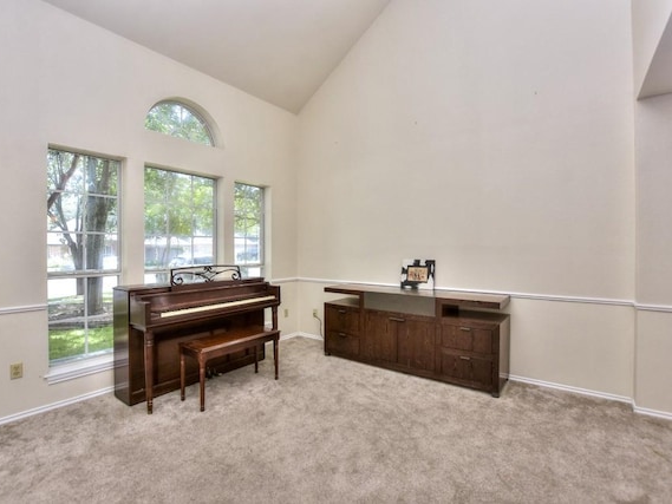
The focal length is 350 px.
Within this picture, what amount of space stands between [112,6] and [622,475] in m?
4.60

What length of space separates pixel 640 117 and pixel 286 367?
11.7ft

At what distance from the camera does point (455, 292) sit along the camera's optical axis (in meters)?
3.47

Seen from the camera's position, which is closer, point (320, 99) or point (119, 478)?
point (119, 478)

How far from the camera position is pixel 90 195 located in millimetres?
2844

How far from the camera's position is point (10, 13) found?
234cm

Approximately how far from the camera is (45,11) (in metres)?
2.48

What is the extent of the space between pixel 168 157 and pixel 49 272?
4.56ft

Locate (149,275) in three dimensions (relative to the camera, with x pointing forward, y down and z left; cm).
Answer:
(321, 22, 177)

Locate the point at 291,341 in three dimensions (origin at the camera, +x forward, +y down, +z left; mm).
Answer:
(4441, 1155, 586)

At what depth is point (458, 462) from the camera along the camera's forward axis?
2.00m

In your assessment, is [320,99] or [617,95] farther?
[320,99]

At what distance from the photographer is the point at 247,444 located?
6.99 ft

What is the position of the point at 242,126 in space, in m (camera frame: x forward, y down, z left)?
(3.98, -1.45, 1.09)

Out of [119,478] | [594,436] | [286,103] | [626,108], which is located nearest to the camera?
[119,478]

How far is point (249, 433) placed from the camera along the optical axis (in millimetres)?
2250

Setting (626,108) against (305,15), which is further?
(305,15)

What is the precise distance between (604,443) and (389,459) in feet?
4.50

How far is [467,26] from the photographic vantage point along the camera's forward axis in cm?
341

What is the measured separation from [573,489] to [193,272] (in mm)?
3187

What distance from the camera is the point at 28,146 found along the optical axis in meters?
2.43

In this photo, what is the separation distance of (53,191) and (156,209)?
2.63 ft

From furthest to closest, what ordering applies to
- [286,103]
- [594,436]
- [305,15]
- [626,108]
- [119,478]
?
[286,103], [305,15], [626,108], [594,436], [119,478]
